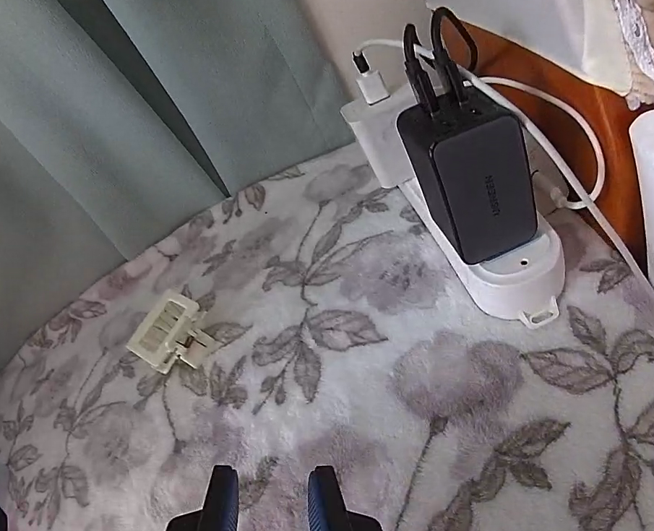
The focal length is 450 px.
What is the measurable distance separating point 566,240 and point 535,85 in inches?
3.21

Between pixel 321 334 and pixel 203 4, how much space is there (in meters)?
0.235

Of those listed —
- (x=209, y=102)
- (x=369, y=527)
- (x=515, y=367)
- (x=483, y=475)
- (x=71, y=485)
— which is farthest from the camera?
(x=209, y=102)

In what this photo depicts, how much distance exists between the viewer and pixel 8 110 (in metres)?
0.244

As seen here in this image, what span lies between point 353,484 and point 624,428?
119 mm

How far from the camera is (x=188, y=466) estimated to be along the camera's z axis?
21.3 cm

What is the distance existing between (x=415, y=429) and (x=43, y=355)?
0.386 meters

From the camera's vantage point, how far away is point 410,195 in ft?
0.878

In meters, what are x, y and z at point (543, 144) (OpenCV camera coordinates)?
(0.085, -0.051, 0.156)

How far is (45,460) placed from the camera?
0.894 ft

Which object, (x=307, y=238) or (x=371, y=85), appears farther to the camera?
(x=307, y=238)

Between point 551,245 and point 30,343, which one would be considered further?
point 30,343

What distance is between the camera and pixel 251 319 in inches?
10.73

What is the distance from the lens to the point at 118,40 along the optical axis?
257mm

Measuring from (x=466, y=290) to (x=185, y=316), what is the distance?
0.170 m

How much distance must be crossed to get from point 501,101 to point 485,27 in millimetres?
95

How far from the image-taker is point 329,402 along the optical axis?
0.207 m

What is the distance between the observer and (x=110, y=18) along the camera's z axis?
24.6cm

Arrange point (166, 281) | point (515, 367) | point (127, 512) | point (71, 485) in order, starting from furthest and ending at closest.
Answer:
point (166, 281)
point (71, 485)
point (127, 512)
point (515, 367)

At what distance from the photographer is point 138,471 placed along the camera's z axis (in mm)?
225

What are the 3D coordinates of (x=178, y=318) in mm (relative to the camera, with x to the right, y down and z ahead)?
(-99, 34, 283)

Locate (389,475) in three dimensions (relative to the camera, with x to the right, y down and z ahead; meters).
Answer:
(0.028, 0.085, 0.168)

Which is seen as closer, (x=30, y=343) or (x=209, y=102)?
(x=209, y=102)
